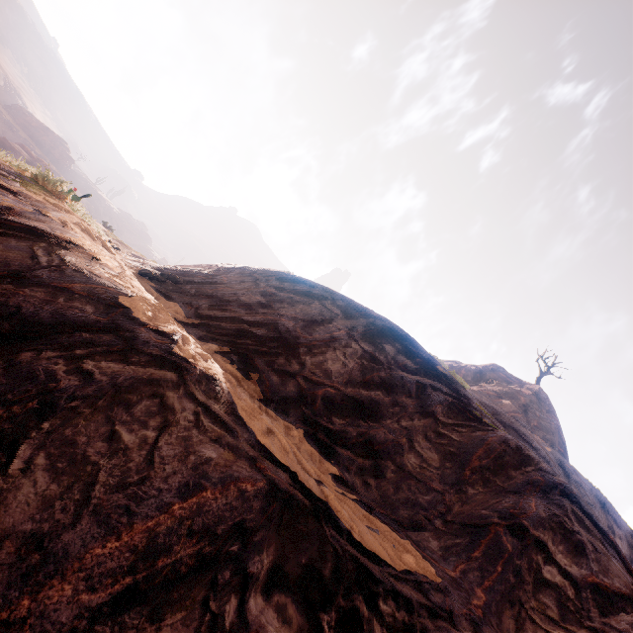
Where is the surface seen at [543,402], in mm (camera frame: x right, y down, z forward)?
(16944, 6386, 23625)

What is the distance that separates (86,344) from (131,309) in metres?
0.45

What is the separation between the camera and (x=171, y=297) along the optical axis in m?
4.74

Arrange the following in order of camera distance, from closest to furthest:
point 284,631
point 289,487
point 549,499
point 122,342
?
point 284,631 < point 289,487 < point 122,342 < point 549,499

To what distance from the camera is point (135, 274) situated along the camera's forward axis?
462cm

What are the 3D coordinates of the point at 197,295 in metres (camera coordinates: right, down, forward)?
(-1.93, -0.35, 5.14)

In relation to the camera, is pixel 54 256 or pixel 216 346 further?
pixel 216 346

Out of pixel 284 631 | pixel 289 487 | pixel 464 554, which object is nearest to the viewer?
pixel 284 631

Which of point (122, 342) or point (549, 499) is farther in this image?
point (549, 499)

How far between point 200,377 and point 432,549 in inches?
88.9

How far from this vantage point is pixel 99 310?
2.03 metres

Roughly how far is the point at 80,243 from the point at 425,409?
4293mm

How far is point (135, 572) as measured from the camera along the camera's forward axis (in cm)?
122

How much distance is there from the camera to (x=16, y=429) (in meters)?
1.36

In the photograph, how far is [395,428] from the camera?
386 cm

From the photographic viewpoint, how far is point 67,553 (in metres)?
1.18

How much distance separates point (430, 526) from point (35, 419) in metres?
2.95

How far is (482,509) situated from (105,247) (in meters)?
4.70

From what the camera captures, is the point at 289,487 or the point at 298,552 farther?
the point at 289,487

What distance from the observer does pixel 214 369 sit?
7.41 feet

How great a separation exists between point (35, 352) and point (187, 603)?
138 centimetres

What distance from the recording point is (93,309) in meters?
2.01

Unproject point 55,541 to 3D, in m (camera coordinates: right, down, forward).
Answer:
(-0.97, 0.84, 1.18)
